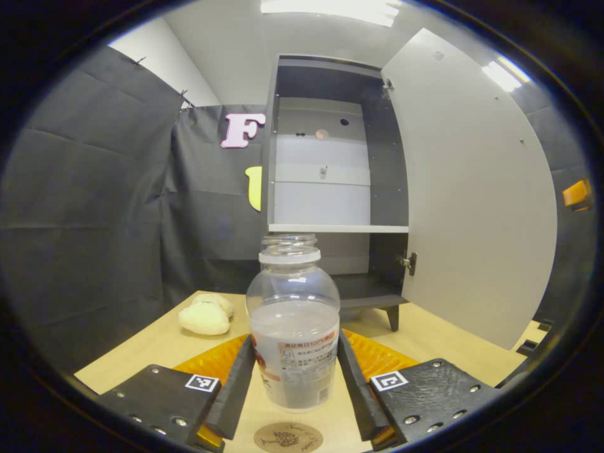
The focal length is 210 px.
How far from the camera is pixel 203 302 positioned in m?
0.498

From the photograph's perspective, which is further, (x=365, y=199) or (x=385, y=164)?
(x=365, y=199)

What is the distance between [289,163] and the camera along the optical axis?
0.718 m

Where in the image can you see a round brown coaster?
(287, 437)

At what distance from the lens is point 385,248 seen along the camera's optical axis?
1.961 ft

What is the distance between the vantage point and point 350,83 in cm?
55.3

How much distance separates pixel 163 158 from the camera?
0.941 m

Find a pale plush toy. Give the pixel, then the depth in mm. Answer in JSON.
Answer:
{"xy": [206, 314], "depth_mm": 452}

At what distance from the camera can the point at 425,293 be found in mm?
369

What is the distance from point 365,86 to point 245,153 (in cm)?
86.1

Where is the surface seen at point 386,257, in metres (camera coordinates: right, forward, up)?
(0.268, 0.588, -0.110)

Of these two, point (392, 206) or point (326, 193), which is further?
point (326, 193)

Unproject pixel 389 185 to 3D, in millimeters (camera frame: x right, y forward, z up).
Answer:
(281, 591, 150)

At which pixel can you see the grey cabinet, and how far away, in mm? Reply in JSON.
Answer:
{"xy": [328, 189], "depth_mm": 734}

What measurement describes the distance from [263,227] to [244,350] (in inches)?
13.30

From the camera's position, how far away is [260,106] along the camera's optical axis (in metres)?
1.283

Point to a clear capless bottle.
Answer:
(294, 321)

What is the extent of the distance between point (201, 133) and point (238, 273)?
1.065 meters

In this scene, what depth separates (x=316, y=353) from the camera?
3.85 inches

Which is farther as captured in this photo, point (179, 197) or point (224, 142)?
point (224, 142)

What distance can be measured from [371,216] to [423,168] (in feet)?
1.163
